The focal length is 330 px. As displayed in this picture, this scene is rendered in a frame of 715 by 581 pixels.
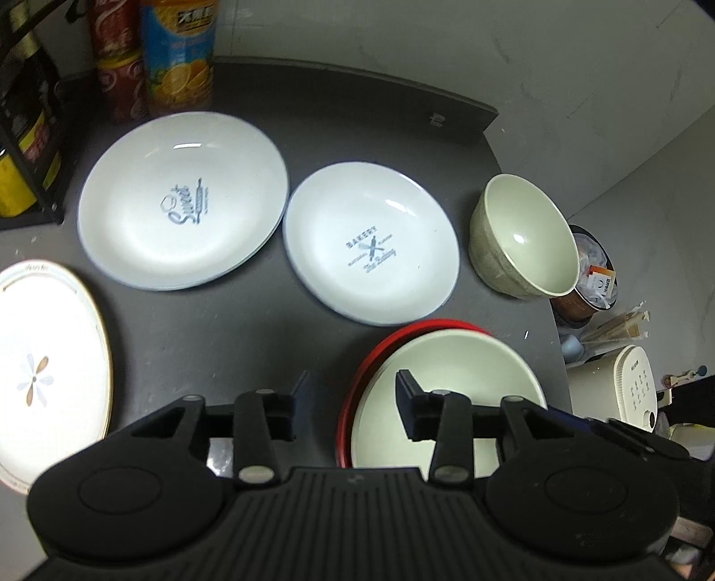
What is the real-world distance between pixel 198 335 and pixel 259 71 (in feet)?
1.07

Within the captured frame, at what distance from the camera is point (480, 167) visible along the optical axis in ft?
1.46

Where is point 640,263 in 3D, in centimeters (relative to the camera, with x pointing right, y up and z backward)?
(75.6, 8.8, -63.6)

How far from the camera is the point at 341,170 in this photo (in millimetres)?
316

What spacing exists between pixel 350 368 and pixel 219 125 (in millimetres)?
275

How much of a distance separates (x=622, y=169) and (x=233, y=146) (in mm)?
904

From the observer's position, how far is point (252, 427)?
0.08 meters

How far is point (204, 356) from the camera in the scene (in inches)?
9.76

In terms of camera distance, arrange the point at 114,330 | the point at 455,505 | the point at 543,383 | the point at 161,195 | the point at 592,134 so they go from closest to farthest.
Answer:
the point at 455,505 → the point at 114,330 → the point at 161,195 → the point at 543,383 → the point at 592,134

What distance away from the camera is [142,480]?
4.9 cm

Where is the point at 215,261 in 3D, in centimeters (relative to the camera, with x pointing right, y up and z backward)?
(-11.8, 2.9, -26.1)

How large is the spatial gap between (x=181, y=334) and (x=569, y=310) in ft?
2.49

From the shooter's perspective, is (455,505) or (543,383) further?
(543,383)

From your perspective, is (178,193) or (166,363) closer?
(166,363)

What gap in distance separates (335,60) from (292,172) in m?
0.18

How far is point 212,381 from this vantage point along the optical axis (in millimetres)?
243

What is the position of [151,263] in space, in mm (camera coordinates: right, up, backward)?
(-178, 29, -249)

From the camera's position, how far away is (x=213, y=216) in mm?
285

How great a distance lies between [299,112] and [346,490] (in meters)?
0.42

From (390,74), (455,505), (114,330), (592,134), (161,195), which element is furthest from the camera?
(592,134)

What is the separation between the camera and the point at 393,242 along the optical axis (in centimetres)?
33.4

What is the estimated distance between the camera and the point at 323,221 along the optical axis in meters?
0.31
